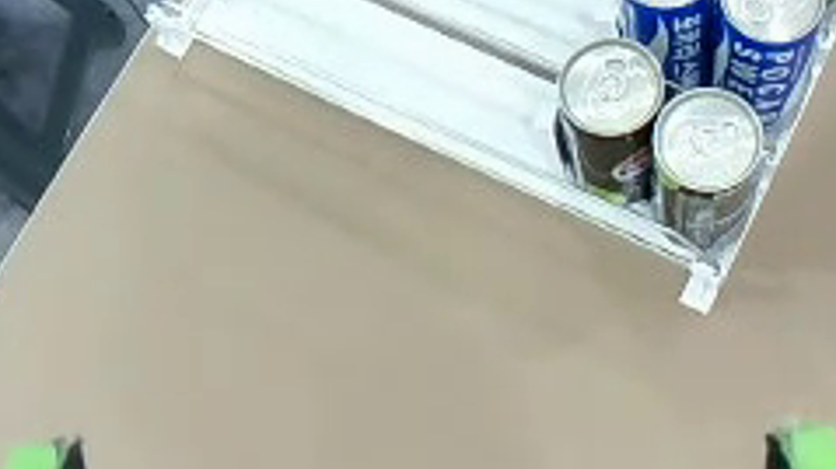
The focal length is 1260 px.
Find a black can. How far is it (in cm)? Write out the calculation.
Location: (610, 82)
Edge pixels: (557, 116), (652, 124)
Apparent size = √((652 - 557)² + (124 - 116)²) = 95 px
Real size ≈ 4.5 cm
Depth = focal length × real size / apparent size = 1260 × 4.5 / 95 = 59.7 cm
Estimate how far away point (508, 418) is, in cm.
66.8
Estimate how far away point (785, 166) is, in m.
0.696
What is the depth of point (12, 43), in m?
1.852
